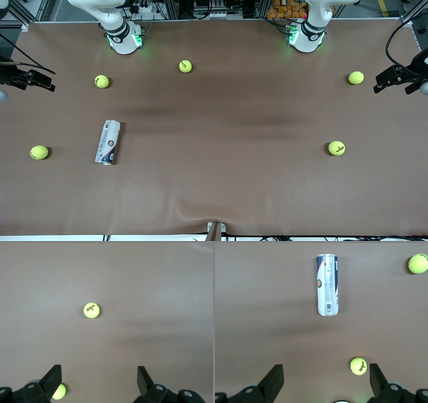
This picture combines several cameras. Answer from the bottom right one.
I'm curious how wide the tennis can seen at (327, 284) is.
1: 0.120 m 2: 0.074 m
2
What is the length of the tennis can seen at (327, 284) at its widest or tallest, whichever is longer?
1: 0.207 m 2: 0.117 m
1
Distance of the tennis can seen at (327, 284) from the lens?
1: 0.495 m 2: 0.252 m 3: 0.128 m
1
